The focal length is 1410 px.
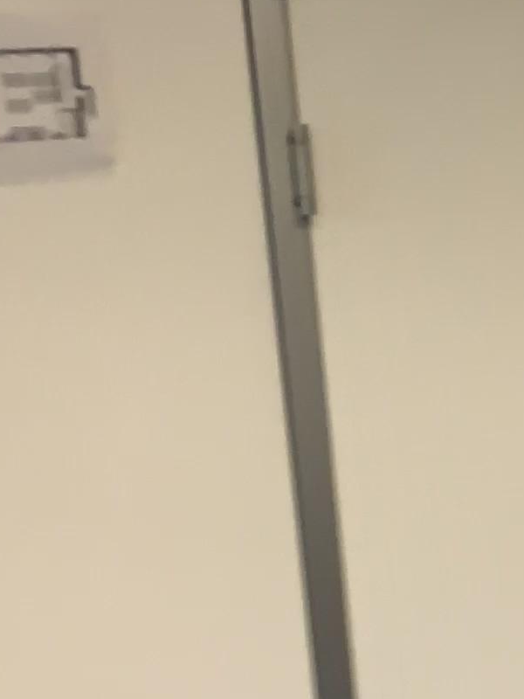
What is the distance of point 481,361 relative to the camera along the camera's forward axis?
2.05 meters

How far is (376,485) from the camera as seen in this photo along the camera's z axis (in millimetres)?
1993

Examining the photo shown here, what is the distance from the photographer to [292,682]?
1962 millimetres

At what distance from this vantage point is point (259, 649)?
1.94 metres

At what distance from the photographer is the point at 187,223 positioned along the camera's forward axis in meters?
1.87

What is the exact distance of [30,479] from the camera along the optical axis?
181cm

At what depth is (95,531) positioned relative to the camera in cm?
185

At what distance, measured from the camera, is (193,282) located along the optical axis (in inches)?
74.0
